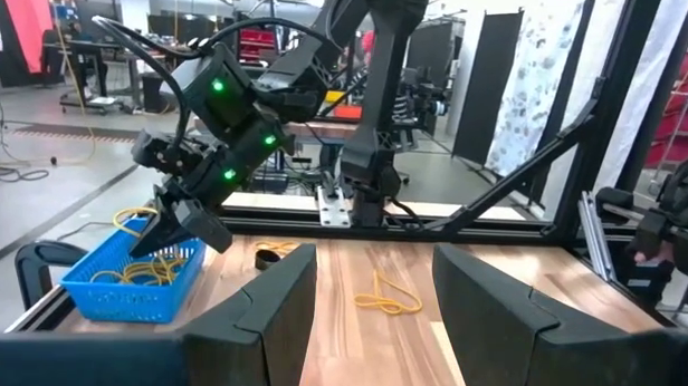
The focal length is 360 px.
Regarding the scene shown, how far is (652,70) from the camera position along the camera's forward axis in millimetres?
2117

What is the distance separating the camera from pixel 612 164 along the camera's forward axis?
89.91 inches

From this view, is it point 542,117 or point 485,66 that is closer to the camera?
point 542,117

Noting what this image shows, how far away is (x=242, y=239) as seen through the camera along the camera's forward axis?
0.581 metres

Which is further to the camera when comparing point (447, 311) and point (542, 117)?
point (542, 117)

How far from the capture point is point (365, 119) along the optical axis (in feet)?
1.911

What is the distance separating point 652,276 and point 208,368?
883mm

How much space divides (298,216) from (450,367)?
1.193 feet

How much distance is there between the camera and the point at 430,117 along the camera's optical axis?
173.5 cm

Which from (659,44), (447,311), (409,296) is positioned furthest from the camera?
(659,44)

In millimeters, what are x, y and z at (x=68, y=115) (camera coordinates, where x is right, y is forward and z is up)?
(-3513, 4606, 991)

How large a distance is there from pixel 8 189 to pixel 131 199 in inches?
35.37

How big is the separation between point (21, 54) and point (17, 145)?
5.906 feet

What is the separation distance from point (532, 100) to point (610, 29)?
2.596 ft

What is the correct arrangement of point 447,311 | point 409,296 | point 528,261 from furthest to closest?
point 528,261 → point 409,296 → point 447,311

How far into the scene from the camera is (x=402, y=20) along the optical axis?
50.9 centimetres

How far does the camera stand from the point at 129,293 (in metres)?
0.361

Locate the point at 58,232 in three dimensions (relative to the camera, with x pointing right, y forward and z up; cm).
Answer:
(-171.5, 215.9, -23.8)

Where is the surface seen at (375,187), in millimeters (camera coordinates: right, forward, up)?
(52, 590, 8)

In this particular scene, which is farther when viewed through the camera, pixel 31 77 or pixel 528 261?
pixel 31 77

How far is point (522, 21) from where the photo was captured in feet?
11.375

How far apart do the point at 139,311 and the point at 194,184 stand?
0.145 m

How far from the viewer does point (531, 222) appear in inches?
27.06
